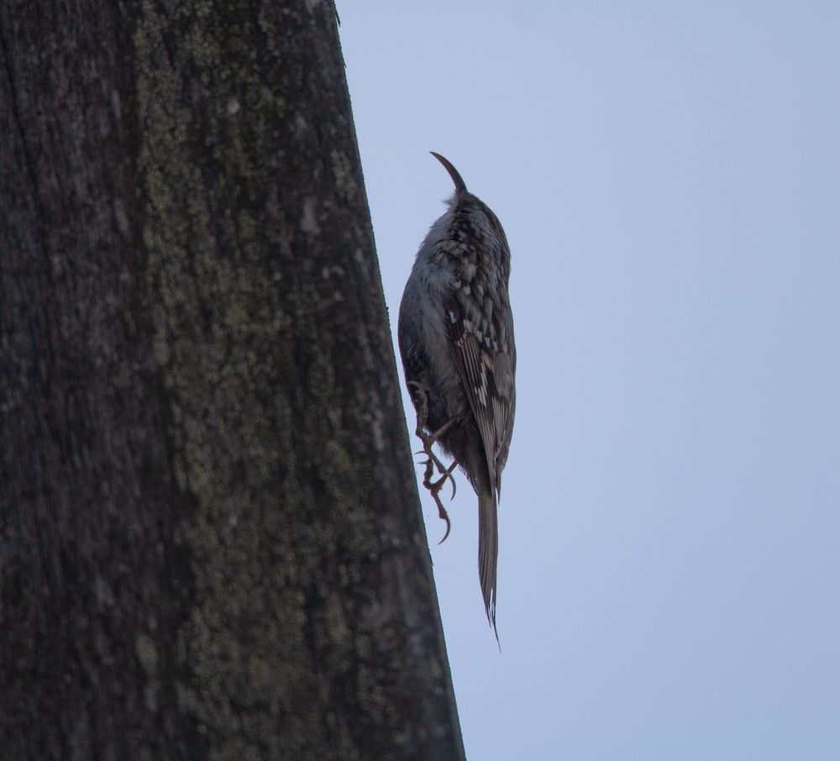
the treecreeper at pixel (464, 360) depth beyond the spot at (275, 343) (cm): 19
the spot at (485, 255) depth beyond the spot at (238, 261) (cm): 21
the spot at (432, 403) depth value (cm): 43
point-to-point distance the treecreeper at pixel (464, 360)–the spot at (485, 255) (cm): 4
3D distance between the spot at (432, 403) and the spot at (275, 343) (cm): 19
